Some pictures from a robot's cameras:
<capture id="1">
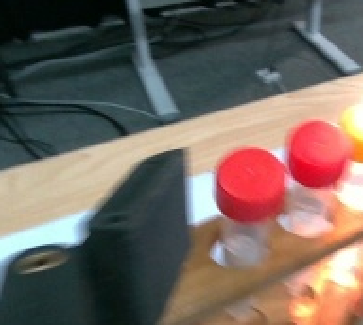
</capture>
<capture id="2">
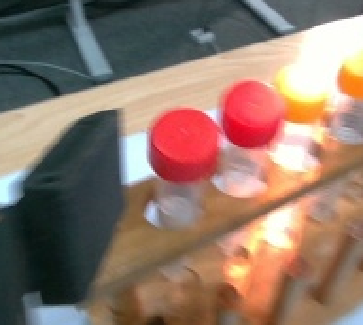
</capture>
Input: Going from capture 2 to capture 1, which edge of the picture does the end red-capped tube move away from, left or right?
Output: left
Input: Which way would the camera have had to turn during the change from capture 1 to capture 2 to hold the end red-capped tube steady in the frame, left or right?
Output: left
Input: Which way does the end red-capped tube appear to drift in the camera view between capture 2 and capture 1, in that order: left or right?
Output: right
